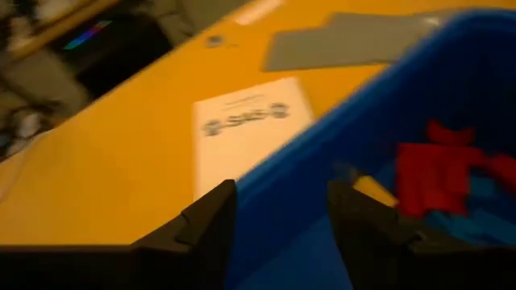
In image terms, is the blue bin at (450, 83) left of the end effector?
Answer: no
Along the line the hand is pointing, how far ahead of the fingertips does the blue bin lie? Measure in mm. No need to be exact.
Answer: 295 millimetres
wrist camera vertical offset from the tool axis to the blue bin
Measure in mm. No need to be exact.
Answer: 13 millimetres up
